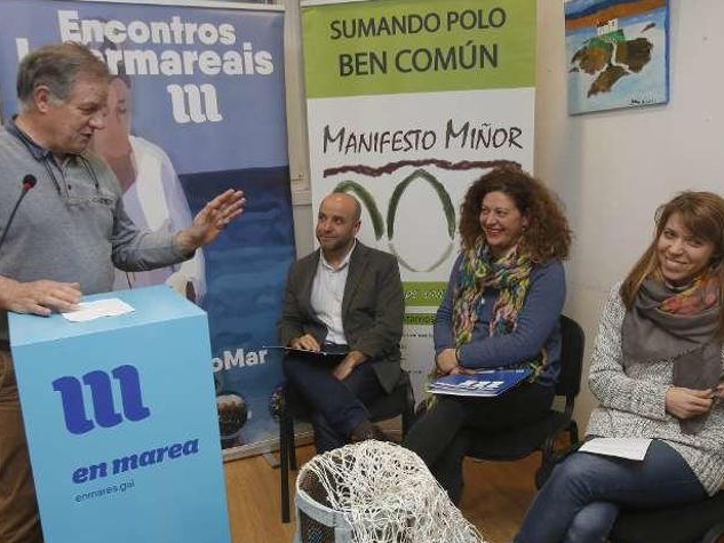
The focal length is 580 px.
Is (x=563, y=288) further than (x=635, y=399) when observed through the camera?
Yes

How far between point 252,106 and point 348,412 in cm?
135

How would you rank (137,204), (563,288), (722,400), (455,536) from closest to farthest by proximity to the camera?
(455,536) < (722,400) < (563,288) < (137,204)

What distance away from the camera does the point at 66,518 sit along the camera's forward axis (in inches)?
42.4

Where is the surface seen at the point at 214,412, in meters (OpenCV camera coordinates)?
(-0.30, 0.29, 1.18)

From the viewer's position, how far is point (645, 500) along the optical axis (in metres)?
1.44

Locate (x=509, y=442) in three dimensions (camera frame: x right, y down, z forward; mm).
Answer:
(475, 553, 1879)

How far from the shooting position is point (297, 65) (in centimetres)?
286

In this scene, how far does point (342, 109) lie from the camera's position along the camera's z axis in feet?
8.21

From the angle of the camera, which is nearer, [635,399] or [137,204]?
[635,399]

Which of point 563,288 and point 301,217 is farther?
point 301,217

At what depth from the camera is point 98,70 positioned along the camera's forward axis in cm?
141

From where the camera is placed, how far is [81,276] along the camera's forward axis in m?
1.43

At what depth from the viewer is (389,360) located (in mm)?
2309

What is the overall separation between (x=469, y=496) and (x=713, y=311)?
1.26 metres

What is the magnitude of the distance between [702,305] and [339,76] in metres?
1.65

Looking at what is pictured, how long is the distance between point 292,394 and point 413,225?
0.90m

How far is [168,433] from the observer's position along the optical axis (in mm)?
1139

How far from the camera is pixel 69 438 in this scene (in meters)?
1.05

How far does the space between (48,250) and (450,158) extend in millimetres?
1655

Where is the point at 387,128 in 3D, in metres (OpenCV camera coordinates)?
(0.11, -0.62, 2.51)

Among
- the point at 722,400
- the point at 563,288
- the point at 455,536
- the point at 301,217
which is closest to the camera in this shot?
the point at 455,536

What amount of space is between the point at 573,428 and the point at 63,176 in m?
1.72
